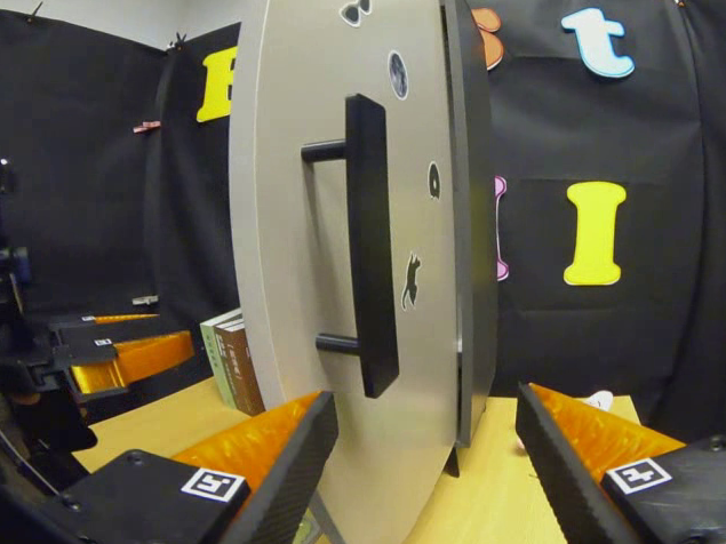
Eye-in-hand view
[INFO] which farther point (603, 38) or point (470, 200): Point (603, 38)
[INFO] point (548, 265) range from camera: 76.3 centimeters
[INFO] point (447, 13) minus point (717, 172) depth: -18.7 centimeters
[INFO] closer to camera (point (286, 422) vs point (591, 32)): Point (286, 422)
